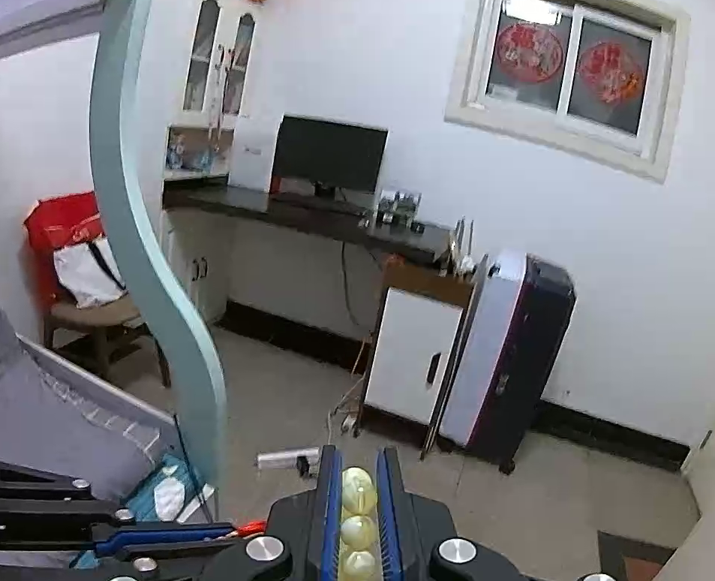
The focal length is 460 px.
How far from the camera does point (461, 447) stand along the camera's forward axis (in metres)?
1.790

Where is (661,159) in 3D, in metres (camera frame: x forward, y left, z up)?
(1.663, -1.313, 0.614)

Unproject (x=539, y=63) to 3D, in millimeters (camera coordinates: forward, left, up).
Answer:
(1820, -810, 1051)

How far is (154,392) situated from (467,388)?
124.0 centimetres

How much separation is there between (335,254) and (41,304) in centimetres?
135.8

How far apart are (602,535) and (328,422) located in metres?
1.177

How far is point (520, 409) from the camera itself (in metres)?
1.592

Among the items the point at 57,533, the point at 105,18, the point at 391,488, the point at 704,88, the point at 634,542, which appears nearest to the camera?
the point at 391,488

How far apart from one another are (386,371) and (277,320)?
954mm

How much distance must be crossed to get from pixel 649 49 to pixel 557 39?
0.441m

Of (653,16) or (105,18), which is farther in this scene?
(653,16)

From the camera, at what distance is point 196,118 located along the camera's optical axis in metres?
1.920

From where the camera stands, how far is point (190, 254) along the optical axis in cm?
212.6

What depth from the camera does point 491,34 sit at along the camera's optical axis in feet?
6.054

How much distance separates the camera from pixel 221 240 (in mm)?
2347

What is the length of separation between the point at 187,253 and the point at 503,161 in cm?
149.0

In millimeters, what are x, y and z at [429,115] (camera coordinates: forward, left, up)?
(1963, -317, 784)

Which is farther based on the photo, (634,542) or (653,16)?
(653,16)

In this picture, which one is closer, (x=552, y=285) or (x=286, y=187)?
(x=552, y=285)

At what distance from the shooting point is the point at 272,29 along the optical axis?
2.059 m

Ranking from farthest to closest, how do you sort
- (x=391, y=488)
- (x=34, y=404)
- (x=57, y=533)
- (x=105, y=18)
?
(x=34, y=404)
(x=105, y=18)
(x=57, y=533)
(x=391, y=488)

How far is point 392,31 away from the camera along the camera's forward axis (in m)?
1.913

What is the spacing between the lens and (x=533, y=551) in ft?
4.213
